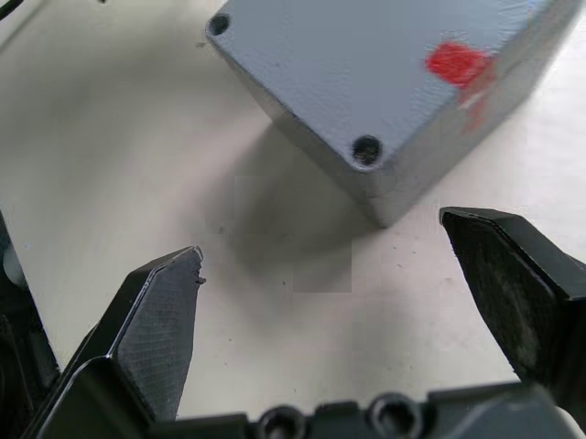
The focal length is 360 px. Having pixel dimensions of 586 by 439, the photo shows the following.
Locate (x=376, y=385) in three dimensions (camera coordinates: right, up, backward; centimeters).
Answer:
(3.0, -6.1, -12.7)

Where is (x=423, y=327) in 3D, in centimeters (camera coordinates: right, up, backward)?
(4.7, -4.0, -12.8)

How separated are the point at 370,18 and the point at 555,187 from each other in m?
0.091

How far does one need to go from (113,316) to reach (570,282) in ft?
0.269

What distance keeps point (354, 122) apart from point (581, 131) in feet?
0.330

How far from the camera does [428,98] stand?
87 mm

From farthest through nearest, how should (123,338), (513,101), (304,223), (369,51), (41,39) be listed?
(41,39), (304,223), (513,101), (369,51), (123,338)

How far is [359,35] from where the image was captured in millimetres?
99

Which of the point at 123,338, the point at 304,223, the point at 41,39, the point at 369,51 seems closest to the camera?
the point at 123,338

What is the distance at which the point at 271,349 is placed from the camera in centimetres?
14.3

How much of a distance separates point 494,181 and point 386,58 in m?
0.071

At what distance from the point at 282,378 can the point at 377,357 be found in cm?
3.8

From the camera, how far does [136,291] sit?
73mm

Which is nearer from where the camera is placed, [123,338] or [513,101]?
[123,338]

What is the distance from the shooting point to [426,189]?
13.5 cm

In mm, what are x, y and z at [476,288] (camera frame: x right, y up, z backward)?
(46, -18, -88)

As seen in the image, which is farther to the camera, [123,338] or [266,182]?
[266,182]

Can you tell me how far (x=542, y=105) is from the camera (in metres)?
0.137

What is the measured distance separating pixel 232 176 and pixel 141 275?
0.100 meters

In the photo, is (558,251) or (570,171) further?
(570,171)

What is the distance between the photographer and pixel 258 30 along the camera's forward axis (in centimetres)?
10.9

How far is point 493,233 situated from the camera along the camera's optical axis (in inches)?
3.04

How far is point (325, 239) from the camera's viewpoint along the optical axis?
150 millimetres
